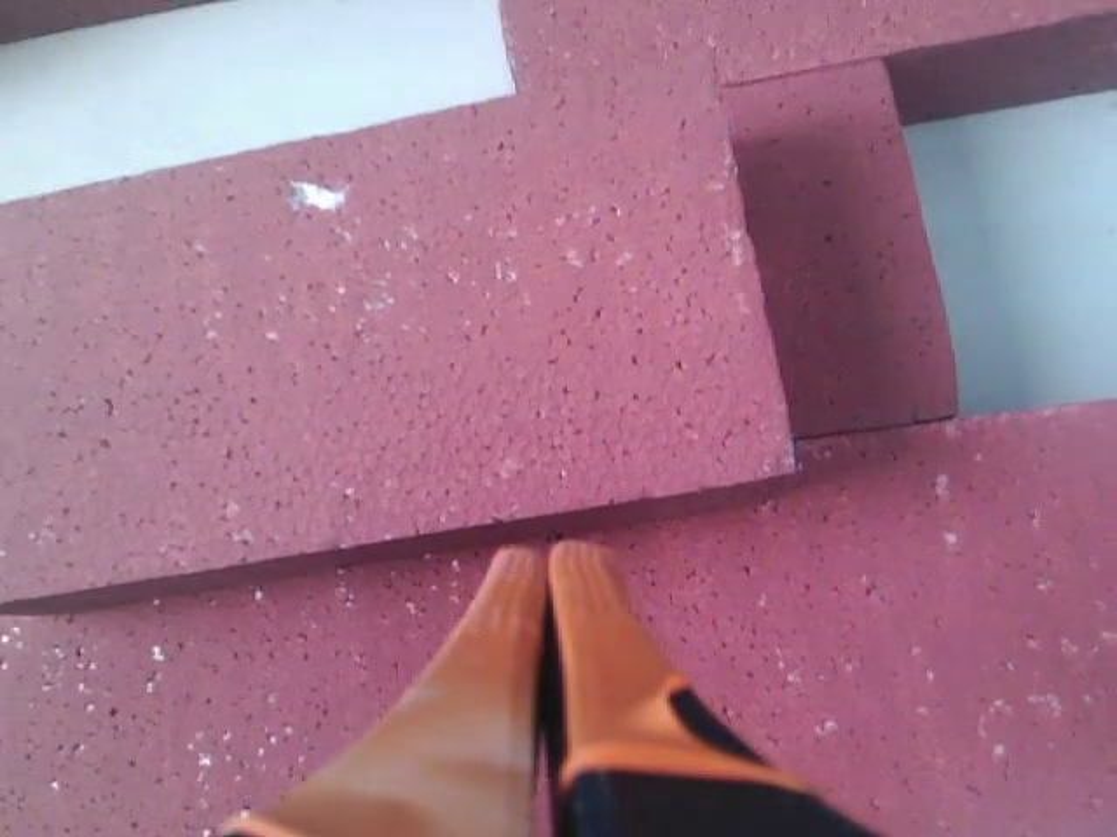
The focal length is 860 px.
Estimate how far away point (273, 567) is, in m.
0.238
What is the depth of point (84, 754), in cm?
27.1
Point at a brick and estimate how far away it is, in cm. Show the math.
Location: (828, 182)
Edges: (803, 74), (881, 426)
Span in pixels = √((881 - 803)² + (426 - 74)²) = 361 px
Physical span ≈ 11.9 cm
Distance = focal length × physical span / span in pixels = 860 × 11.9 / 361 = 28.3 cm
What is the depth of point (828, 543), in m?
0.251
